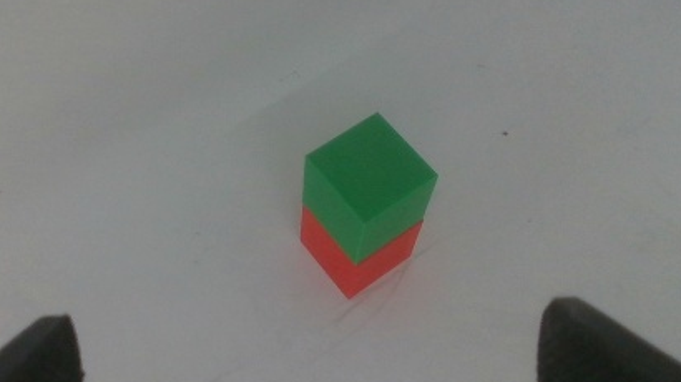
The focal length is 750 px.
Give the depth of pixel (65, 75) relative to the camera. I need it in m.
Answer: 0.562
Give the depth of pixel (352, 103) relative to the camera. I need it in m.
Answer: 0.571
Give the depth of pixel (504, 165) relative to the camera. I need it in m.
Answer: 0.538
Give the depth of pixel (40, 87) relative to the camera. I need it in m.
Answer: 0.554
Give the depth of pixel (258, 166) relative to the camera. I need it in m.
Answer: 0.529
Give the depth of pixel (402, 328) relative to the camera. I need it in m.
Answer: 0.461
